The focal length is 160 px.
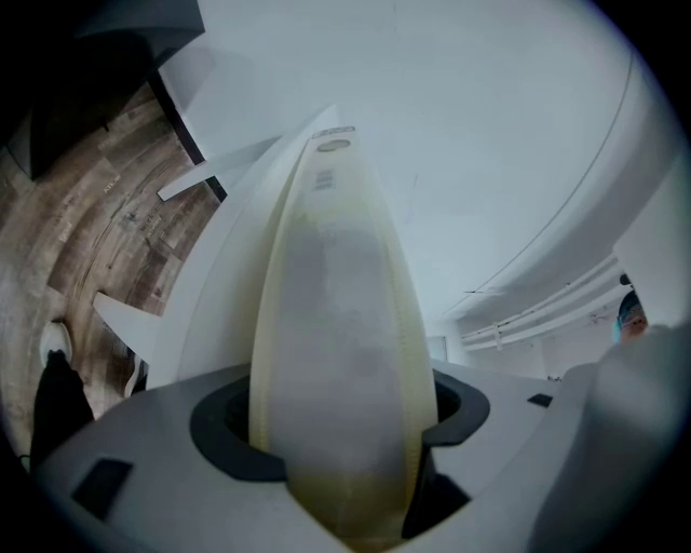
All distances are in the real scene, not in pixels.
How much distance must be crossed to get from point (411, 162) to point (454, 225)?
48.9cm

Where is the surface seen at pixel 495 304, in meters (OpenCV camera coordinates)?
(2.224, 0.405, 1.918)

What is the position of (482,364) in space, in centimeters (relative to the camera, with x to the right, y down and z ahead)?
(238.1, 153.5, 215.6)

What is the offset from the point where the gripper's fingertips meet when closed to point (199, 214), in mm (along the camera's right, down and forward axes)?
(-792, -389, 557)

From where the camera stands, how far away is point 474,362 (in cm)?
221.7

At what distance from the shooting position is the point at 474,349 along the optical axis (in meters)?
2.125

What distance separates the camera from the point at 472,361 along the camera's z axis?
2.238 metres

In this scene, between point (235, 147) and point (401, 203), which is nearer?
point (235, 147)

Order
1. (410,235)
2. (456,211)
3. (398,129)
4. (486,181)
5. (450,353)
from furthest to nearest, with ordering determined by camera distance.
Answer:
(450,353) > (410,235) > (456,211) > (486,181) > (398,129)

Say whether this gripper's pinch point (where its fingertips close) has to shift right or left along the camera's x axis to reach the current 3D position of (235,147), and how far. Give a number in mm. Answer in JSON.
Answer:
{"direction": "left", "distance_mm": 319}

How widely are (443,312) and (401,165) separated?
7.669 ft

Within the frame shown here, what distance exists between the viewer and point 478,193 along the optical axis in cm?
64.5

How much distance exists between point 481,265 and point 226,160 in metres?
1.730

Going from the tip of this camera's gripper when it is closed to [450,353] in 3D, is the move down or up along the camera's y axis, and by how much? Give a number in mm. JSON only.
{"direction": "down", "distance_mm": 1280}

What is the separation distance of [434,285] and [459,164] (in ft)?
3.966

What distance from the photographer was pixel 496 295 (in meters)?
1.654

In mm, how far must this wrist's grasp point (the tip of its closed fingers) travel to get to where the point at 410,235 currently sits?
1008

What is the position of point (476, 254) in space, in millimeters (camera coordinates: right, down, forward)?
(1005, -174, 1052)

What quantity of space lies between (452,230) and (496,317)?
8.521 feet

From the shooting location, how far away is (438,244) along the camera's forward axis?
1015 mm

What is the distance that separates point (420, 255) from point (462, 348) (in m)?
2.421

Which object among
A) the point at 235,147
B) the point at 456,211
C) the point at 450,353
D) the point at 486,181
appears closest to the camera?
the point at 235,147

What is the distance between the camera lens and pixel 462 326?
101.23 inches

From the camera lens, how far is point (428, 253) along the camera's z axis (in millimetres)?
1110

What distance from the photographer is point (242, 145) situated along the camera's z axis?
0.333 metres

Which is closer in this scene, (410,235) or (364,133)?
(364,133)

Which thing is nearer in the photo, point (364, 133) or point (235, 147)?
point (235, 147)
